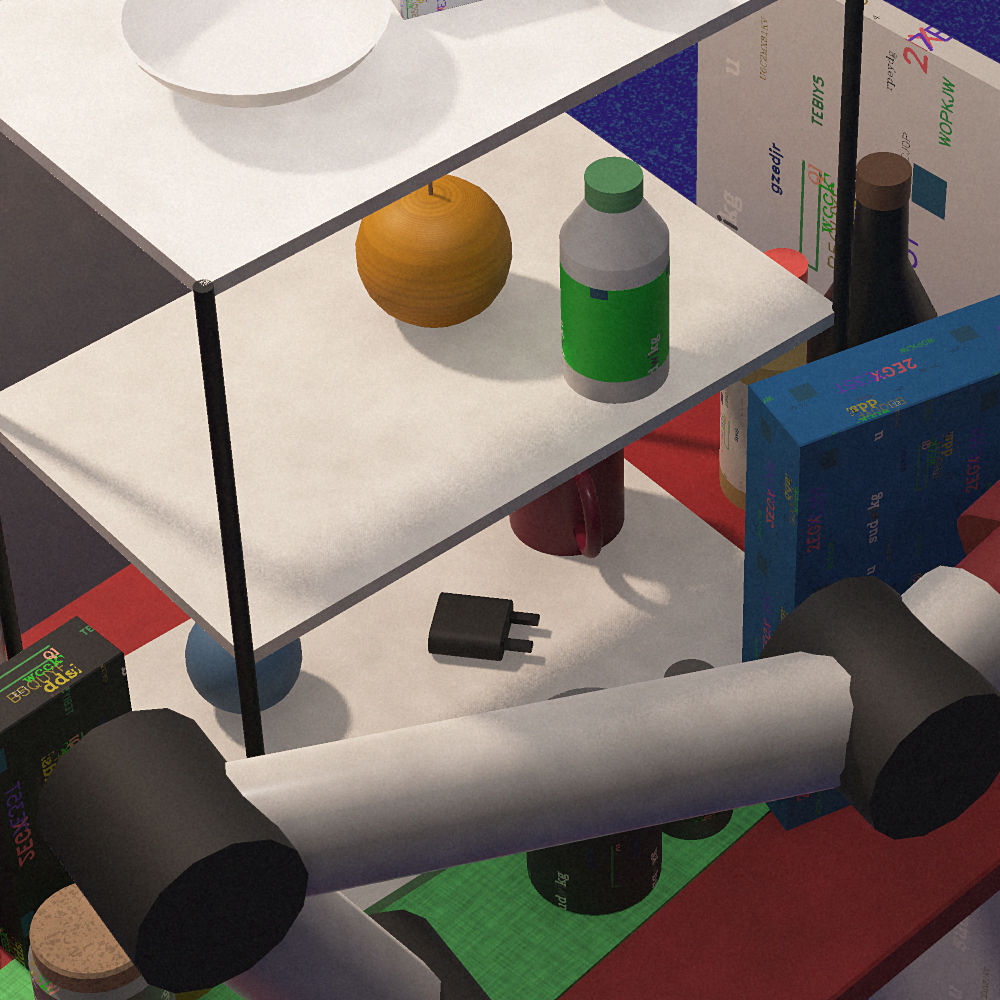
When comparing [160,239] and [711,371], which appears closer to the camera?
[160,239]

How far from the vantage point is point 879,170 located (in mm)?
1964

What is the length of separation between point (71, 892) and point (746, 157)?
79.0cm

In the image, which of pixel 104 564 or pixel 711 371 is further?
pixel 104 564

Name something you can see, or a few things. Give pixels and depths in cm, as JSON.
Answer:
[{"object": "bottle", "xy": [615, 288], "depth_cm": 185.8}, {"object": "jar", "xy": [81, 955], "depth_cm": 181.0}]

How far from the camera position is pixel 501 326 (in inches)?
77.19

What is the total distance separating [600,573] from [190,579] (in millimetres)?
395

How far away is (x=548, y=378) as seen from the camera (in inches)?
75.93

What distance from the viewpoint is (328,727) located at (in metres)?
2.073

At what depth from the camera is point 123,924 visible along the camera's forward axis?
5.155ft

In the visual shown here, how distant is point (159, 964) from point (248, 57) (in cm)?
44.4

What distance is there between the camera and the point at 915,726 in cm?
166.9

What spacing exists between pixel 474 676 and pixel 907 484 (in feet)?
1.100

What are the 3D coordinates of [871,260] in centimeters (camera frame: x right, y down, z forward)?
(20.3, -13.1, 199.0)

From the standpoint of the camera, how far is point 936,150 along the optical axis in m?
2.240

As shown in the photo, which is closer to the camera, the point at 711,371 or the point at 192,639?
the point at 711,371

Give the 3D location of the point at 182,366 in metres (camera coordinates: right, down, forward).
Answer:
(-0.170, -0.071, 1.945)

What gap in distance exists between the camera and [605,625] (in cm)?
212.6
